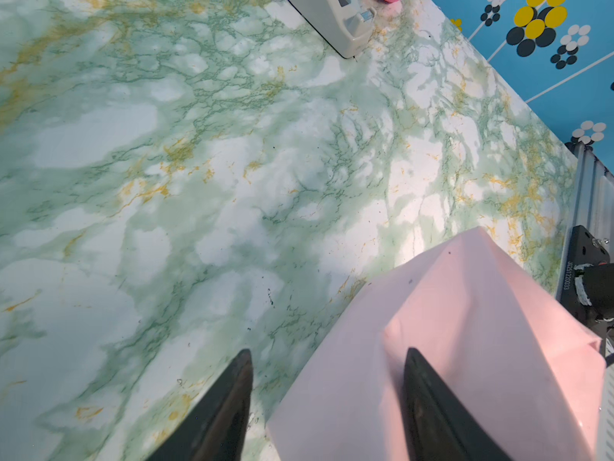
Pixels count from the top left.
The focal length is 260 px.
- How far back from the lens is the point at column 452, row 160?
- Approximately 32.5 cm.
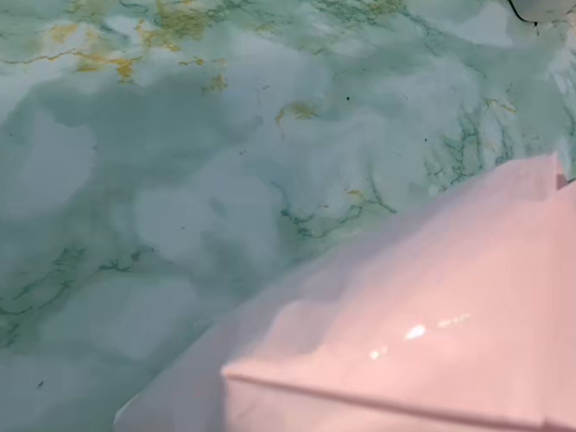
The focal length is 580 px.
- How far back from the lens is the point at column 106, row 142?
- Approximately 21.7 cm.
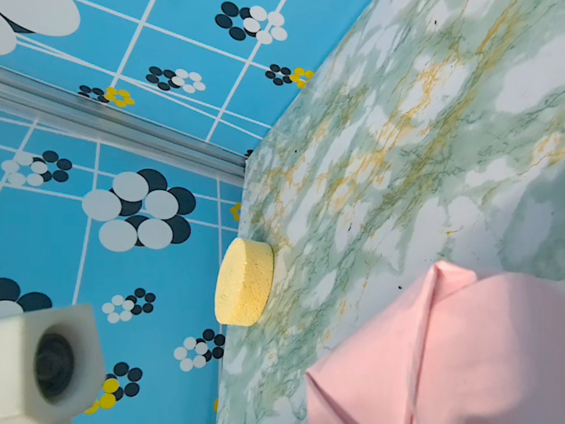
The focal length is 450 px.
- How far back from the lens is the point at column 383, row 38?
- Approximately 45.8 cm.
